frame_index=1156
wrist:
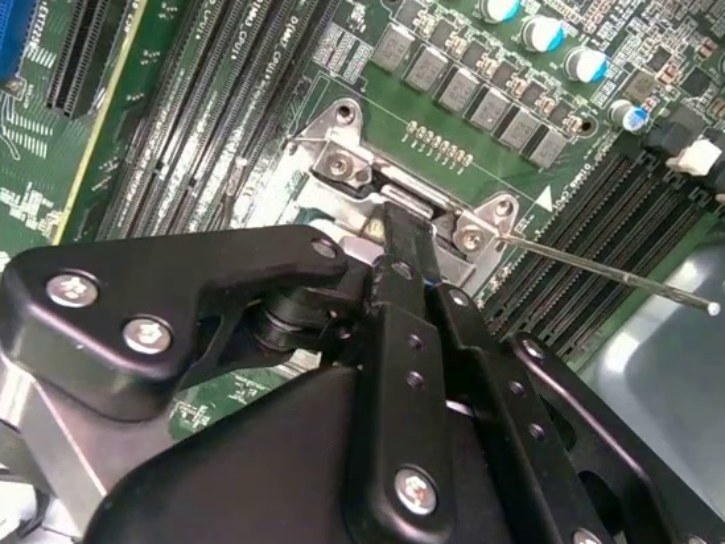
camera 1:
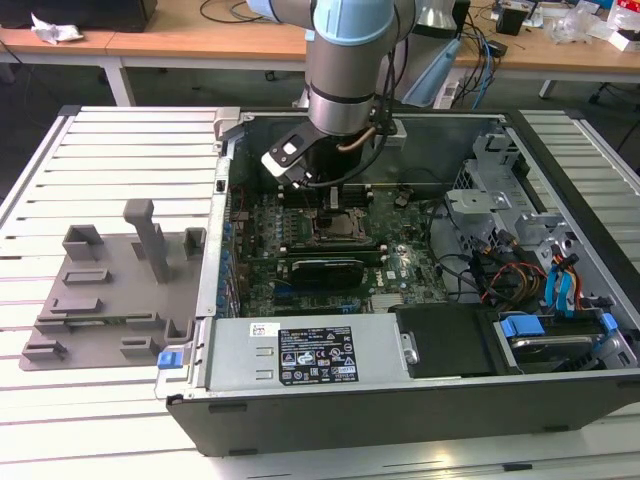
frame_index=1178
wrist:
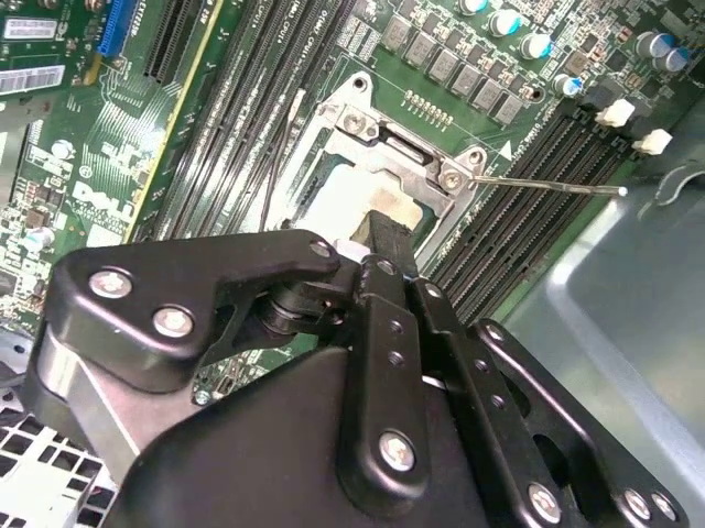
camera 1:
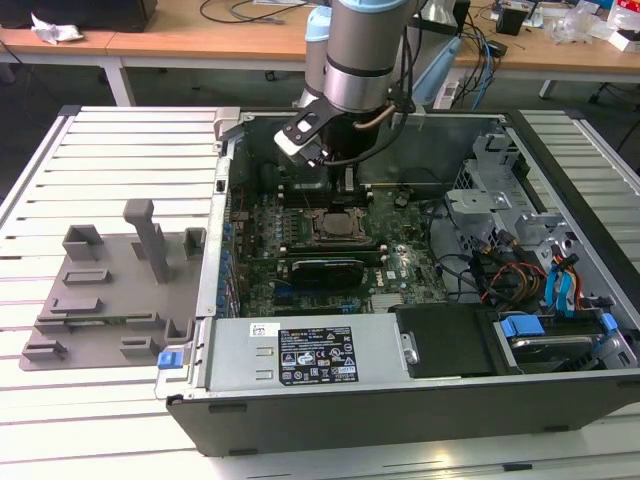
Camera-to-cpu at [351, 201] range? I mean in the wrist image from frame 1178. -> approx. 18.5 centimeters
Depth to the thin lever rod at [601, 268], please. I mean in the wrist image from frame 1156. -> approx. 16.8 centimeters
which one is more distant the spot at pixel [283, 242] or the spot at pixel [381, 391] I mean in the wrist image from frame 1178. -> the spot at pixel [283, 242]
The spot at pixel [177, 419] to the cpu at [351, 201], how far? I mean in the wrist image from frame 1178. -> approx. 13.2 centimeters
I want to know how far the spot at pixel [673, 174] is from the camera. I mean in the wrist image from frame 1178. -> approx. 17.0 centimeters
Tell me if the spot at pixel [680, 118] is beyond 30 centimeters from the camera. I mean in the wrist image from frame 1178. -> no
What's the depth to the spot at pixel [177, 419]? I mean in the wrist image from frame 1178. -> approx. 6.6 centimeters
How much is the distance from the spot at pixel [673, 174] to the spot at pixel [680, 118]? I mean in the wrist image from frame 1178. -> approx. 2.9 centimeters
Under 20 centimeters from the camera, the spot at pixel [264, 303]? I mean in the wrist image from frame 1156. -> yes
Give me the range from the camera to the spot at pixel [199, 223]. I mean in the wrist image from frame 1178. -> approx. 19.4 centimeters
